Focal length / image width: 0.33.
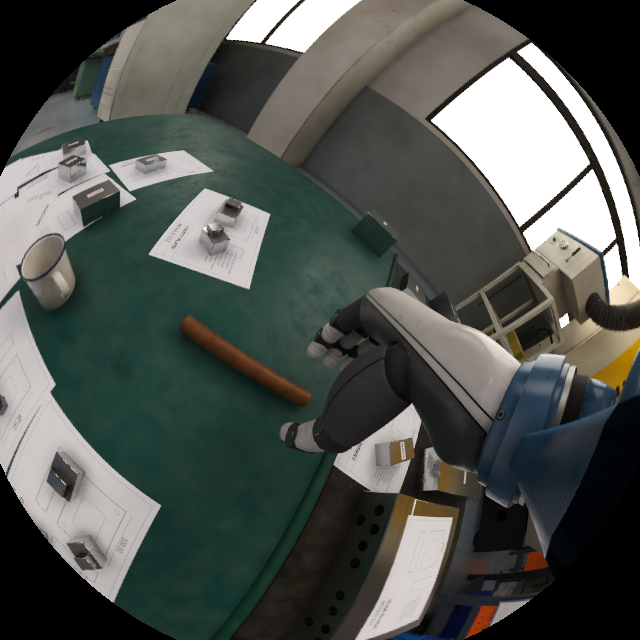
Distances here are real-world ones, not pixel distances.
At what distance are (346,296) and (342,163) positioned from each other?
1.576 m

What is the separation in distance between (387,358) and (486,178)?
1999 millimetres

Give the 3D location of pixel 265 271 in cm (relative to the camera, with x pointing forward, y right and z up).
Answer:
(42.4, -11.4, 10.1)

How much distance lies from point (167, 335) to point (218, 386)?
0.106m

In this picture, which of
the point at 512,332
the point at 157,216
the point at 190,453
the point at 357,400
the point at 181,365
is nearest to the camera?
the point at 357,400

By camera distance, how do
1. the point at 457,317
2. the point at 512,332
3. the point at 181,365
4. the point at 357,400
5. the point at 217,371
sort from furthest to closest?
the point at 512,332
the point at 457,317
the point at 217,371
the point at 181,365
the point at 357,400

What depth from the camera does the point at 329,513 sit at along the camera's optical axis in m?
0.254

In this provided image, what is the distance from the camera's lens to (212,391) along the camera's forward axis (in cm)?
25.5

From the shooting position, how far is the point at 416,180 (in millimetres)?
1319

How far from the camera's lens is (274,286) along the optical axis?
0.418 meters

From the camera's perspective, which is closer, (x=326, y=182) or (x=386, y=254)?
(x=386, y=254)

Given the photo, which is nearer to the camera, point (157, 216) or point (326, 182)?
point (157, 216)

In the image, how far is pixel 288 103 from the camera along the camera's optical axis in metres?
0.945

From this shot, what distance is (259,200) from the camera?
1.811 feet

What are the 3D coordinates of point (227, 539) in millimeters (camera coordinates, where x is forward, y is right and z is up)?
(147, -120, -284)

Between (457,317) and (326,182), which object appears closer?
(457,317)

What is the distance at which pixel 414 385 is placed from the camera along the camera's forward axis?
3.29 inches

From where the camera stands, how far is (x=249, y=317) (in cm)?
35.0

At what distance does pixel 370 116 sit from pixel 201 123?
1270 mm

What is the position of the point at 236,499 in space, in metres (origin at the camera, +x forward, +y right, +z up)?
(0.190, -0.109, -0.235)

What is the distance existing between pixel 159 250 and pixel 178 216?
116mm

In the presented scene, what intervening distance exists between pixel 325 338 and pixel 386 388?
0.149m

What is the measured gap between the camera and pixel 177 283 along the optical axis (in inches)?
11.60
